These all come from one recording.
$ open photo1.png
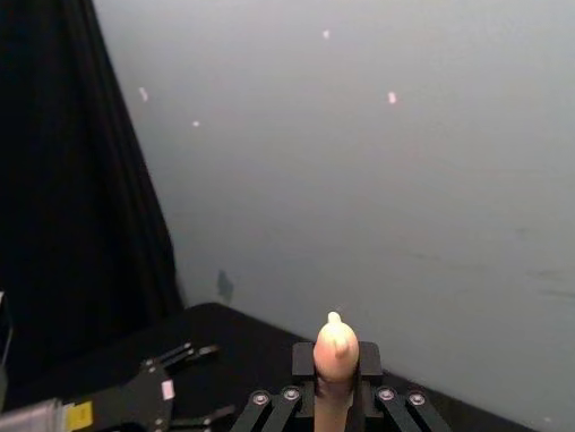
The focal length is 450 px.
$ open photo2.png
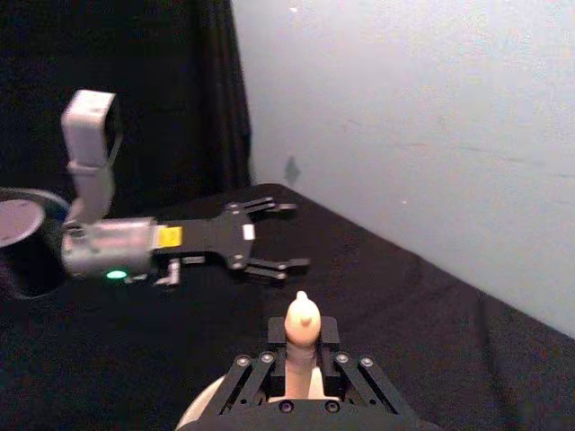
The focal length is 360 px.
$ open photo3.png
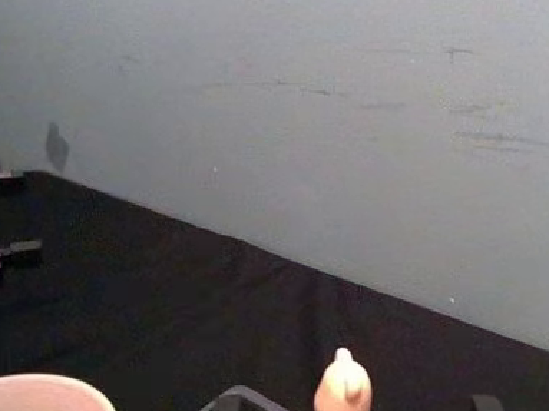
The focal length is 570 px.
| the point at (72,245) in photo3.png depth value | 0.642 metres |
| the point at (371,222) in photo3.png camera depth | 0.504 metres |
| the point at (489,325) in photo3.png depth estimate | 0.453 metres |
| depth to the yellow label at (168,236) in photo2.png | 0.345 metres |
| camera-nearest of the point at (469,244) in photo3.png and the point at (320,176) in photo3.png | the point at (469,244) in photo3.png |
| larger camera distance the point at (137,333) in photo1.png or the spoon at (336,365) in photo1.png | the point at (137,333) in photo1.png |
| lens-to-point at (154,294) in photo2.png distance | 0.484 metres |
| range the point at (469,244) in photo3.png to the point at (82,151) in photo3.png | 0.563 metres |
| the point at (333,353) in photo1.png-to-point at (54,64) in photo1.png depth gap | 0.796 metres |
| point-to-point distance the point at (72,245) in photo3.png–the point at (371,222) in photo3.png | 0.339 metres |
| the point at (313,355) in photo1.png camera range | 0.149 metres |
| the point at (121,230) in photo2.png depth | 0.328 metres |
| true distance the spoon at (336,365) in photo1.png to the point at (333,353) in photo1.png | 0.004 metres |
